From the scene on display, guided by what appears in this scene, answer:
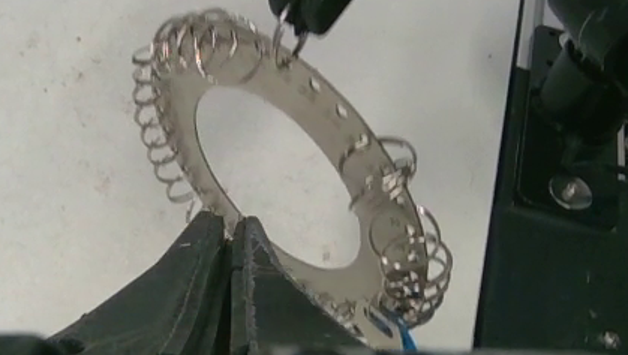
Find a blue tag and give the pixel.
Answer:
(403, 334)

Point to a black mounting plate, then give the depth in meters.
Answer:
(580, 280), 0.435 meters

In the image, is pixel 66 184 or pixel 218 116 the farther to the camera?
pixel 218 116

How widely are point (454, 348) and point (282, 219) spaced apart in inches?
5.22

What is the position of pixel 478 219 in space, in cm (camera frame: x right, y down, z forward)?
(11.1, 2.8, 45.5)

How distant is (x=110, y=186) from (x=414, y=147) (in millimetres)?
220

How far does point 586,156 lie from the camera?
0.492 meters

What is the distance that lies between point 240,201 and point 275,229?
0.031 meters

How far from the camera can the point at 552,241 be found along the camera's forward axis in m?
0.450

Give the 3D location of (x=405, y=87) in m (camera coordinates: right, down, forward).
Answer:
(0.071, -0.071, 0.521)

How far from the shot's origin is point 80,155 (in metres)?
0.437

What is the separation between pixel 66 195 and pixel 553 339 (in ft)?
1.043

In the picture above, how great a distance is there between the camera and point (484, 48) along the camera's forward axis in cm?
56.2

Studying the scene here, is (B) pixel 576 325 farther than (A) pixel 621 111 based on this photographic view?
No

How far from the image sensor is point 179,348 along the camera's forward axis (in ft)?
0.244

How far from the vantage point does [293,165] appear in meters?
0.458

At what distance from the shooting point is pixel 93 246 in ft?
1.304

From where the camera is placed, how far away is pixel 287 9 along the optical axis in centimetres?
18.6

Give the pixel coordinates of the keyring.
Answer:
(337, 119)

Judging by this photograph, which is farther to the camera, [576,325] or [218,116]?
[218,116]
